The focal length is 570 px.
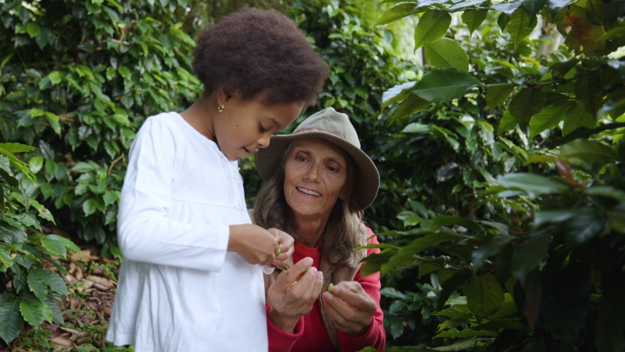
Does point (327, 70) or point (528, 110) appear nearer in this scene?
point (528, 110)

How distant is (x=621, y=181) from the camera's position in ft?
3.01

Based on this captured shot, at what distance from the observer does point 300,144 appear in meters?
2.39

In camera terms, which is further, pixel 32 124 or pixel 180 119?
pixel 32 124

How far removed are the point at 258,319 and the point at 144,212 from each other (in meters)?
0.48

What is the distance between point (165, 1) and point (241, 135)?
281 centimetres

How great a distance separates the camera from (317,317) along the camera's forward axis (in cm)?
234

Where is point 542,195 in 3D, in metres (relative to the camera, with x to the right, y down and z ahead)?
(0.40, 0.03, 1.00)

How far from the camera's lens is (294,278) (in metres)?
1.74

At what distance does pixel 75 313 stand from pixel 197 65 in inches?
79.0

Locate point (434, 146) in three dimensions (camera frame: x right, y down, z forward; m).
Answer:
(0.74, -0.17, 3.43)

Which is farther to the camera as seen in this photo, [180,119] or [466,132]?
[466,132]

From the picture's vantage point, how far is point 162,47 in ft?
12.9

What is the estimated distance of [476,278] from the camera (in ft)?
4.25

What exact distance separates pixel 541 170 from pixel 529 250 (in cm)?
309

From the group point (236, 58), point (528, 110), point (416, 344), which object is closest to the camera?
point (528, 110)

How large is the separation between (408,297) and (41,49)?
2.70 m

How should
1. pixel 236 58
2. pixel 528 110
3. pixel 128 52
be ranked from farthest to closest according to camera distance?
pixel 128 52, pixel 236 58, pixel 528 110

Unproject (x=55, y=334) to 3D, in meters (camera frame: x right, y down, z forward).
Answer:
(-1.27, 0.78, 2.81)

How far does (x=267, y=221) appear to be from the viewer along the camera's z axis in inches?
94.7

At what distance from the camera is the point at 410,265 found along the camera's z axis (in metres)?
1.28

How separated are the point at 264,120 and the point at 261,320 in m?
0.57

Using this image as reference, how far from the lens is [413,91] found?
3.76 feet
